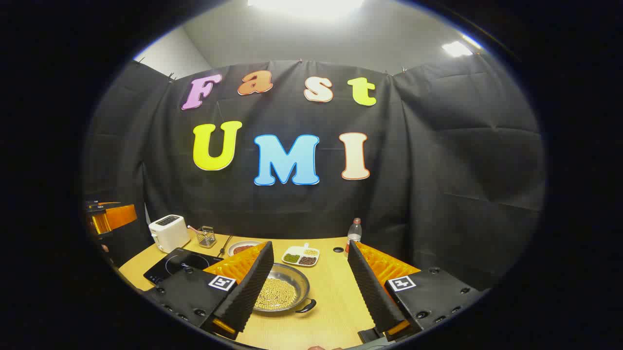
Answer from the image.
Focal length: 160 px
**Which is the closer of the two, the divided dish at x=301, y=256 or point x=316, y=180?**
The divided dish at x=301, y=256 is nearer the lens.

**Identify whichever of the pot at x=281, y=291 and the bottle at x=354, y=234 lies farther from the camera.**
The farther one is the bottle.

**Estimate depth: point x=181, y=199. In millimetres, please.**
Close to 727mm.

